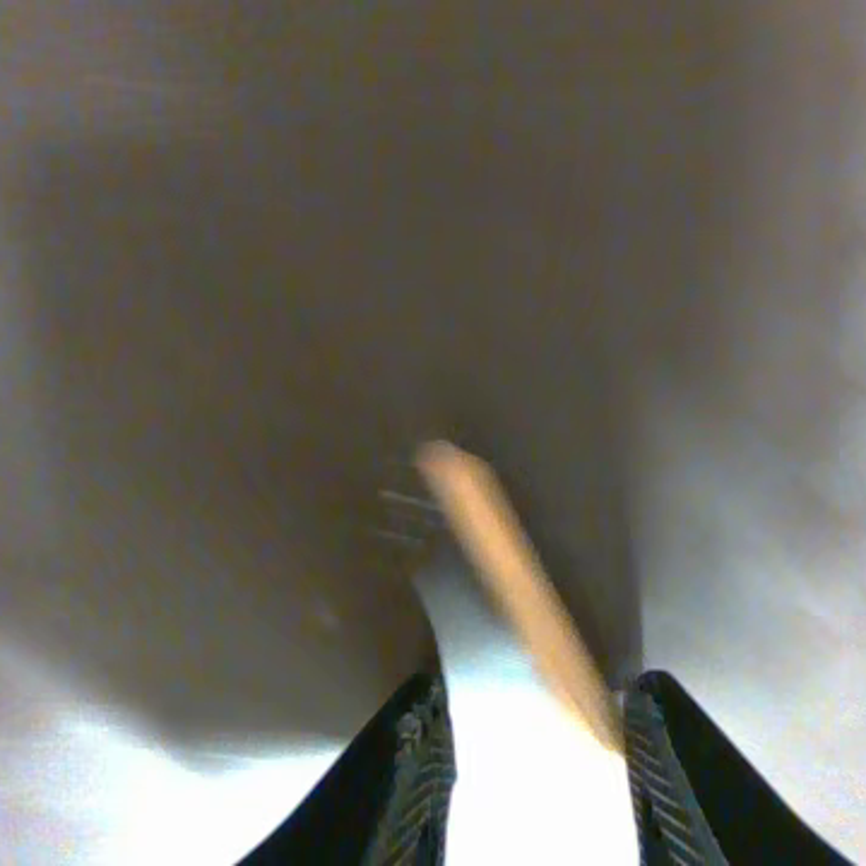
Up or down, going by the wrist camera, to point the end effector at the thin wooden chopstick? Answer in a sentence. For pointing at the thin wooden chopstick, the required shift in the wrist image is up.
